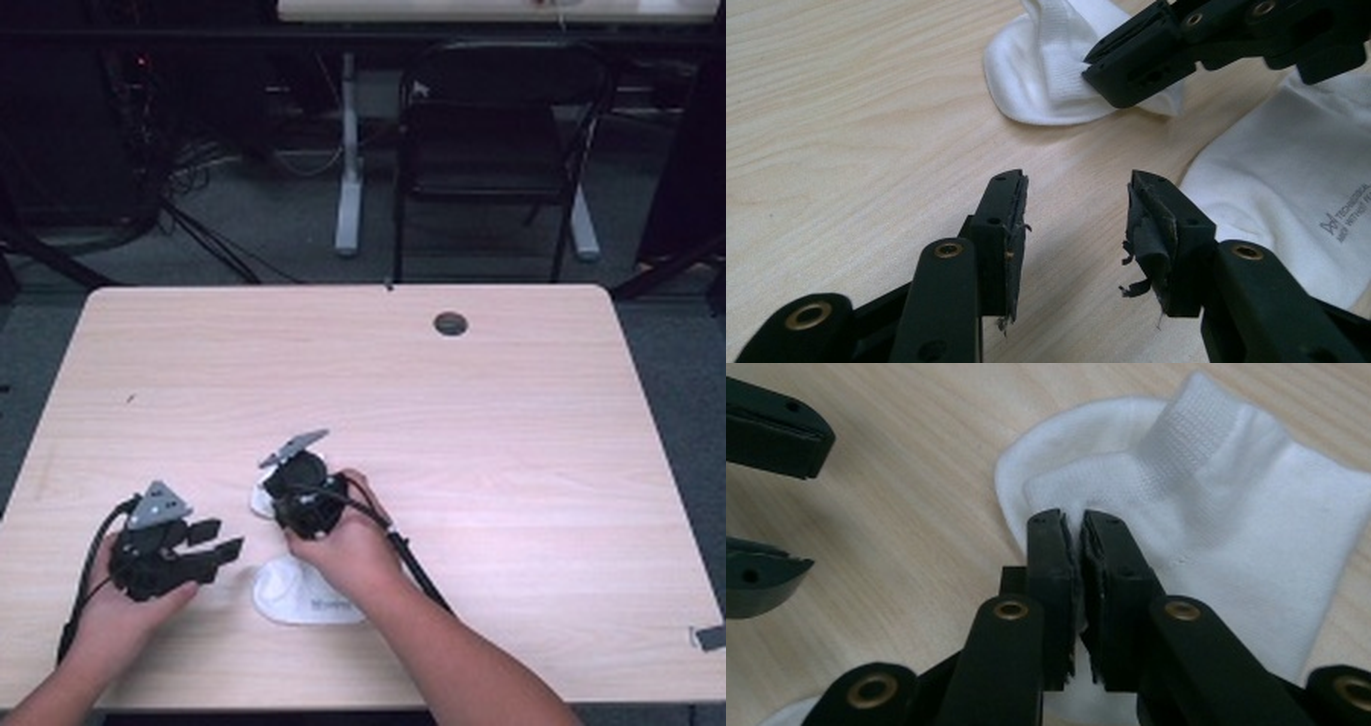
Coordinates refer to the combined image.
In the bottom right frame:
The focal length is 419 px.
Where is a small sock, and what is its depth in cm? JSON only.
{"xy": [1225, 509], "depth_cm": 10.7}
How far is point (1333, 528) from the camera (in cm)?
11.3
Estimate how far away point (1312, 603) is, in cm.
9.5
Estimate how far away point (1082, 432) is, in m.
0.113
